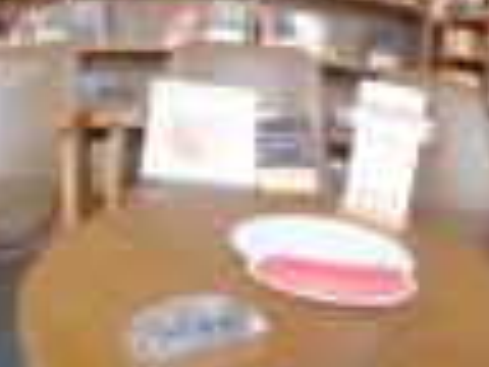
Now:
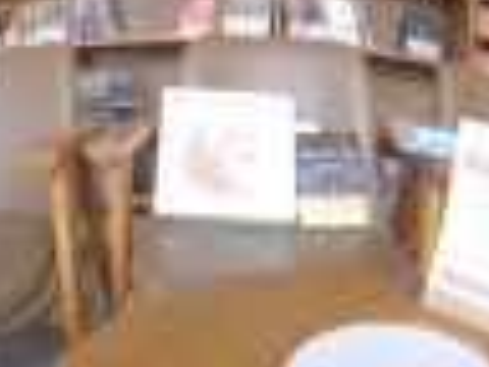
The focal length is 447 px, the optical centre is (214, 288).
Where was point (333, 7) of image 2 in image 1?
[302, 23]
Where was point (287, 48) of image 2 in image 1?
[256, 52]
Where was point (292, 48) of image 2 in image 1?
[260, 52]
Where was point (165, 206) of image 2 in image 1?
[150, 170]
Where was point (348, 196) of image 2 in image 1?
[300, 168]
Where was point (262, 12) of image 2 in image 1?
[238, 27]
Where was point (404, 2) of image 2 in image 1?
[369, 20]
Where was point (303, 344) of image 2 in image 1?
[250, 219]
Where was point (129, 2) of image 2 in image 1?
[122, 14]
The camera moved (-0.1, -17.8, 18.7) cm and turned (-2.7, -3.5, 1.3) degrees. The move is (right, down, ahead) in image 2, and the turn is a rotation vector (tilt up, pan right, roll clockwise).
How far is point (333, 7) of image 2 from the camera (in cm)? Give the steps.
In image 1: (302, 23)
Lens distortion: too large to triangulate
Depth ≈ 155.4 cm
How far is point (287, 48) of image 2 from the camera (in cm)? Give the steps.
In image 1: (256, 52)
Lens distortion: too large to triangulate
Depth ≈ 96.2 cm
